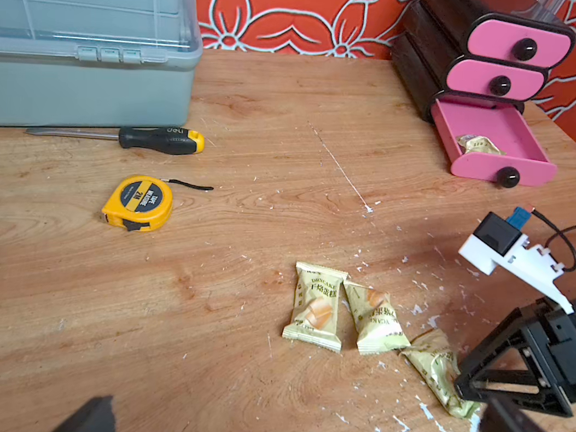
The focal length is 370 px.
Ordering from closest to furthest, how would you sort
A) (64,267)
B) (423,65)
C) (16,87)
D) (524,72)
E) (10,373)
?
1. (10,373)
2. (64,267)
3. (16,87)
4. (524,72)
5. (423,65)

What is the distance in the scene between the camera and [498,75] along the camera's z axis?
1.887 feet

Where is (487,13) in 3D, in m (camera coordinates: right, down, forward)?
(0.284, -0.270, 0.512)

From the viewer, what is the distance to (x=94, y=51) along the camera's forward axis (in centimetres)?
36.0

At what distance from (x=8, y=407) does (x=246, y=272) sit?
20.5 cm

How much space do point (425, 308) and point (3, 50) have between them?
0.48m

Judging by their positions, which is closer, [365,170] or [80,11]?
[80,11]

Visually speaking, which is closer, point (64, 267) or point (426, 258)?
point (64, 267)

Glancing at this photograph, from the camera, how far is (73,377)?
11.31 inches

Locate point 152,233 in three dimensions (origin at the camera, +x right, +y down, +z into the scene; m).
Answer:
(-0.139, 0.016, 0.380)

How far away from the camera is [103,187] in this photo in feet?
1.31

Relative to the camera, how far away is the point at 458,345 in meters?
0.38

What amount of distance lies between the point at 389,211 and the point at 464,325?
153mm

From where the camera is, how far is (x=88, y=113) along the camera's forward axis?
42.3cm

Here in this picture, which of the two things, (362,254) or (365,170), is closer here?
(362,254)

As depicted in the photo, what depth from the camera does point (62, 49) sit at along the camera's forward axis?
35.3cm

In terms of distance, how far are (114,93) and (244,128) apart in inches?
6.72

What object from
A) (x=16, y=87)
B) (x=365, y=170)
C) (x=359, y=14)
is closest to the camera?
(x=16, y=87)

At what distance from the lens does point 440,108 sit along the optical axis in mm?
601

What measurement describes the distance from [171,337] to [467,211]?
414mm

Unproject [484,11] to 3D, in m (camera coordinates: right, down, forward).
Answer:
(0.283, -0.276, 0.517)

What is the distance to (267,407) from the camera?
0.30 meters

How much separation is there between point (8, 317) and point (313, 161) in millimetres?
364
